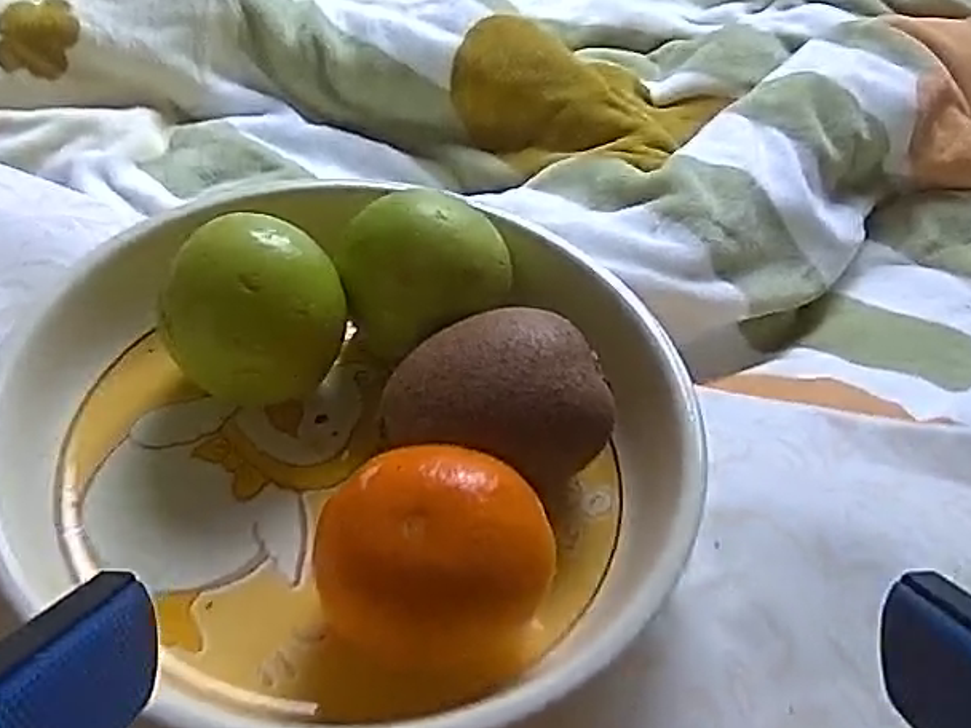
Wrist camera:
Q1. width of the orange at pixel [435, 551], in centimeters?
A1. 5.7

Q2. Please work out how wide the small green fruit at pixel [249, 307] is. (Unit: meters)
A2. 0.052

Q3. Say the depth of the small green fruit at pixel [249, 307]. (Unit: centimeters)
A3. 31.3

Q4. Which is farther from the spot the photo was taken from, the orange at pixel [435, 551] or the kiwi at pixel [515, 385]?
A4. kiwi

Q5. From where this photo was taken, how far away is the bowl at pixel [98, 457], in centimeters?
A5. 32.1

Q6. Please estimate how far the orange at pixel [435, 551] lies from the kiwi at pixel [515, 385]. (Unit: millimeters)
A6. 60

